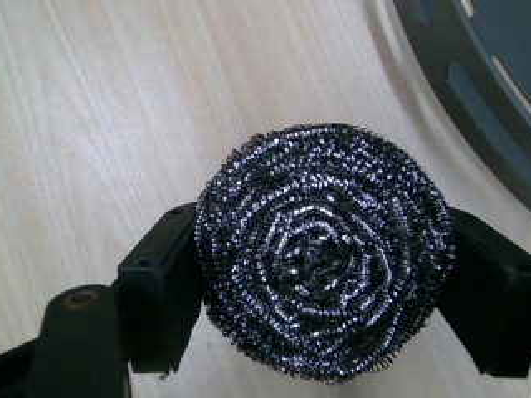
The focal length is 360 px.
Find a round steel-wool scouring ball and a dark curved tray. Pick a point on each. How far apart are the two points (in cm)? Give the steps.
Round steel-wool scouring ball: at (322, 219), depth ≈ 7.3 cm
Dark curved tray: at (511, 32), depth ≈ 16.8 cm
Difference in the image plane ≈ 13.0 cm
Depth difference = 16.8 − 7.3 = 9.5 cm
Total distance = √(difference in the image plane² + depth difference²) = √(13.0² + 9.5²) = 16.1 cm
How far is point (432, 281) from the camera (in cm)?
7.7
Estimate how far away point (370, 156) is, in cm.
7.4
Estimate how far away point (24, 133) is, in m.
0.166
